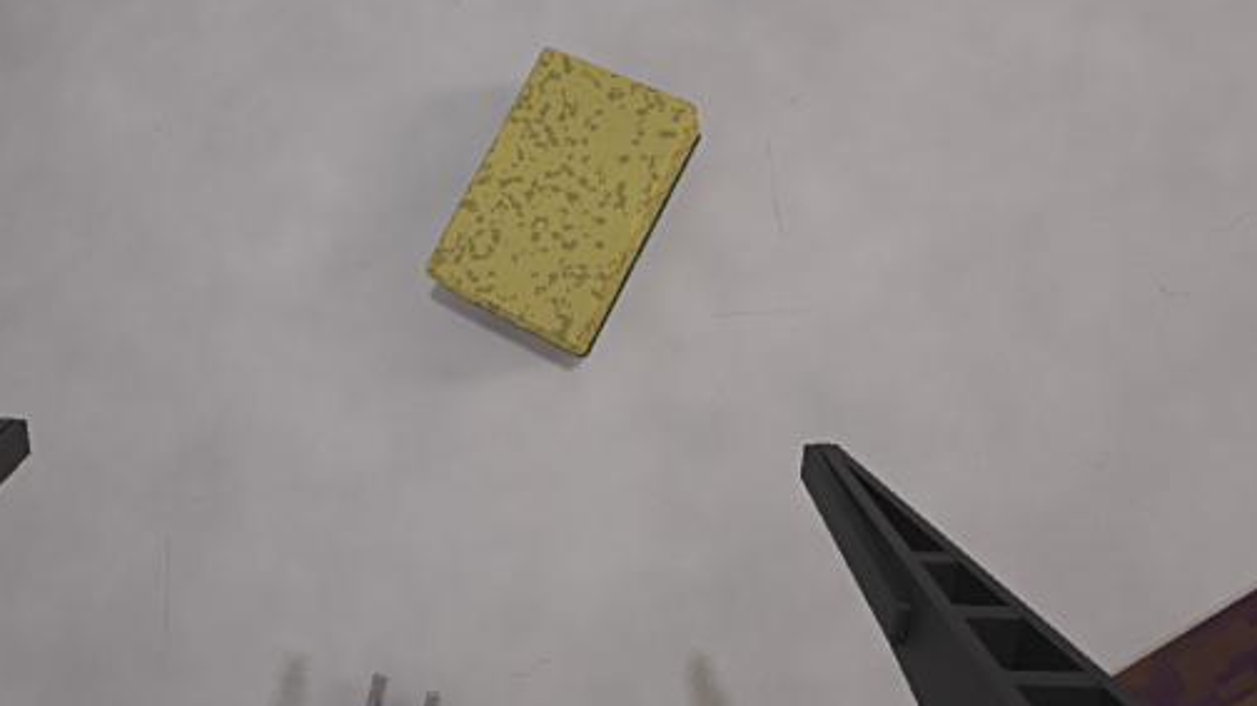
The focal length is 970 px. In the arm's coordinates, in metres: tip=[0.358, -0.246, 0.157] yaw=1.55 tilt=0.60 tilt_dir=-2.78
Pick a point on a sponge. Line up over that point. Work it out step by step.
Sponge: at (567, 200)
Where the gripper would land, going straight down: (628, 480)
Error right in the picture ≈ -0.016 m
Error up in the picture ≈ 0.090 m
Picture right, in the arm's axes = (cos(yaw), sin(yaw)) = (cos(1.55), sin(1.55)) = (0.021, 1.000)
Picture up, in the arm's axes = (-sin(yaw), cos(yaw)) = (-1.000, 0.021)
Move = error right × picture right + error up × picture up = -0.016 × (0.021, 1.000) + 0.090 × (-1.000, 0.021) = (-0.090, -0.014) m
Target = tip + move = (0.358, -0.246) + (-0.090, -0.014) = (0.268, -0.260) m
Distance to move = √((-0.090)² + (-0.014)²) = 0.091 m
Lined up to begin with (within 0.02 m)? 0.091 ≥ 0.02, so no
